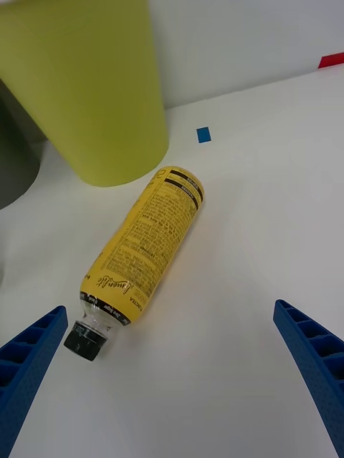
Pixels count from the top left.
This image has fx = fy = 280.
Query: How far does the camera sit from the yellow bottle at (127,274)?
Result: 24.3 centimetres
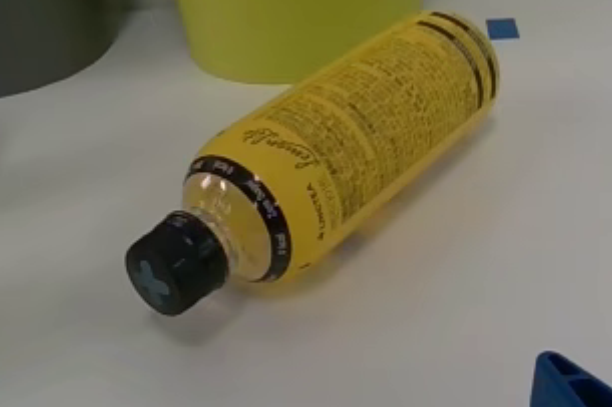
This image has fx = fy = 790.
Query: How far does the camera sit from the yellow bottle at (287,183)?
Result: 28.2 centimetres
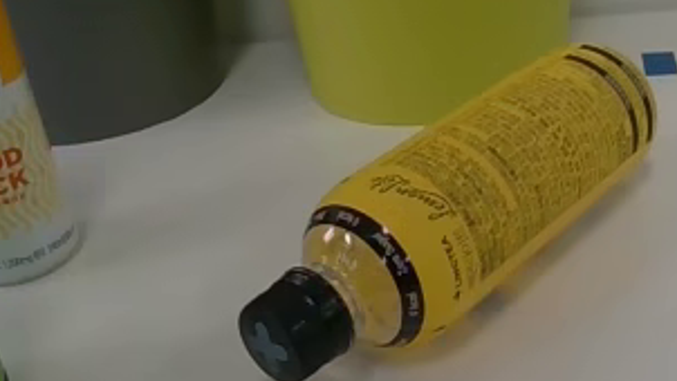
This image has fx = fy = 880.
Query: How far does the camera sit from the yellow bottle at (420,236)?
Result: 28.2 centimetres
